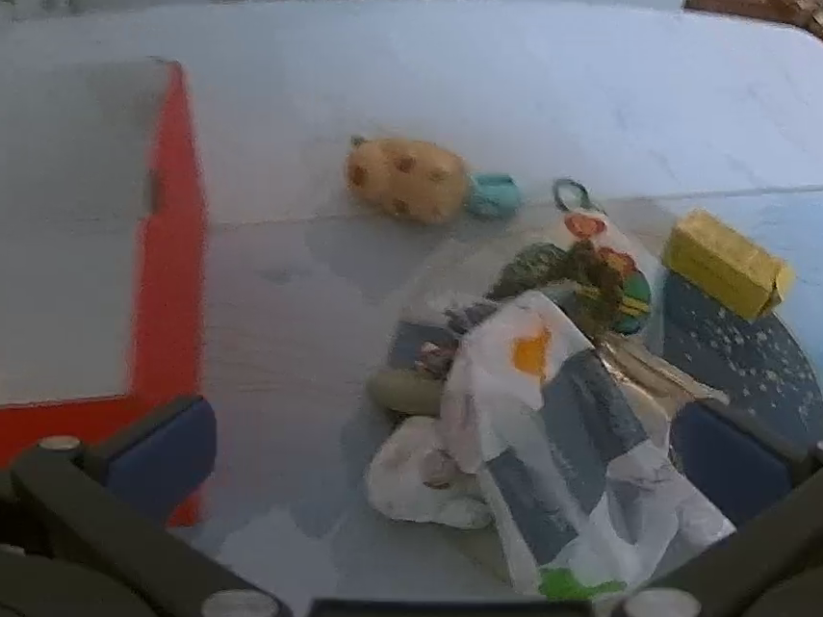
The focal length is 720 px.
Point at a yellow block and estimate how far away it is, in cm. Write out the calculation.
Position in the image: (722, 262)
Edge pixels: (708, 295), (745, 237)
Apparent span = √((745 − 708)² + (295 − 237)²) = 69 px
True span ≈ 4.1 cm
Distance = focal length × true span ÷ apparent span = 720 × 4.1 ÷ 69 = 42.8 cm
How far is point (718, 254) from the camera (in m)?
0.401
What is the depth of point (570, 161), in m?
0.500
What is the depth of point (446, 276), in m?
0.410
